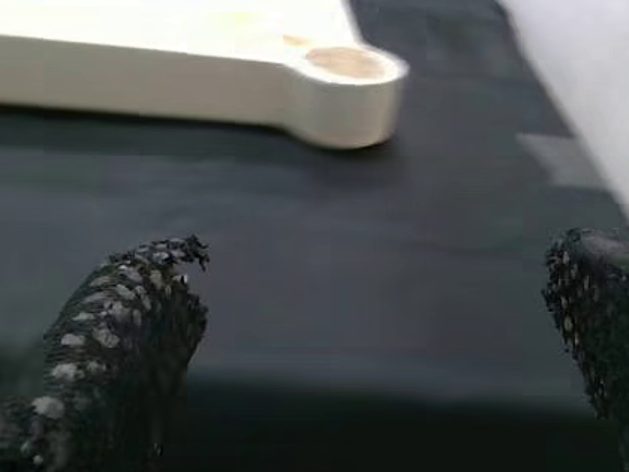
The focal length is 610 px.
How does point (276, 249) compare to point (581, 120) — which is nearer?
point (276, 249)

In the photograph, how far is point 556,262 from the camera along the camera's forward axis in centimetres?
9.5

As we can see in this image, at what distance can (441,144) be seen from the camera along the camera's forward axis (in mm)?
363

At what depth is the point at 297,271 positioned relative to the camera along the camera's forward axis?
0.25 metres

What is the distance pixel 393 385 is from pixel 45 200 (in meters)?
0.17

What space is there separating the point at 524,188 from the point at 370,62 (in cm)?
11.6

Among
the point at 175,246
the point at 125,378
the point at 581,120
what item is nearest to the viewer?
the point at 125,378

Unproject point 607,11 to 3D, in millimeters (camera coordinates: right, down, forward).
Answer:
(218, -168, 432)

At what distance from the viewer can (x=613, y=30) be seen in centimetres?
42.1

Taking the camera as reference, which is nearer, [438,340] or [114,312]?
[114,312]

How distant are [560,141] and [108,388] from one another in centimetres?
38.2

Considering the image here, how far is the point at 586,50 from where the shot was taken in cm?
45.6

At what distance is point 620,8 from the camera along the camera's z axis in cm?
41.5

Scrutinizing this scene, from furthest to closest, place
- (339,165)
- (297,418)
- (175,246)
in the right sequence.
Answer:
(339,165)
(297,418)
(175,246)

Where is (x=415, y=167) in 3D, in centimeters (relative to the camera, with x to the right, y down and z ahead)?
(5.7, -3.9, 33.6)

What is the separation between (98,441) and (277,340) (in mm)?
162

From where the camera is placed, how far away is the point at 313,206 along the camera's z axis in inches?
11.51

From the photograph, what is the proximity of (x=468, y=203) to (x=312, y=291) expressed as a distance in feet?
0.38

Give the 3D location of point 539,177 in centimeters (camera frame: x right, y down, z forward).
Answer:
(13.3, -3.5, 34.6)

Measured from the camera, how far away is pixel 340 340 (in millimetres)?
227

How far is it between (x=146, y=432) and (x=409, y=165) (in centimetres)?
28.0

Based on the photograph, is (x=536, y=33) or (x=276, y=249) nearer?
(x=276, y=249)

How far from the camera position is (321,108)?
32.3cm
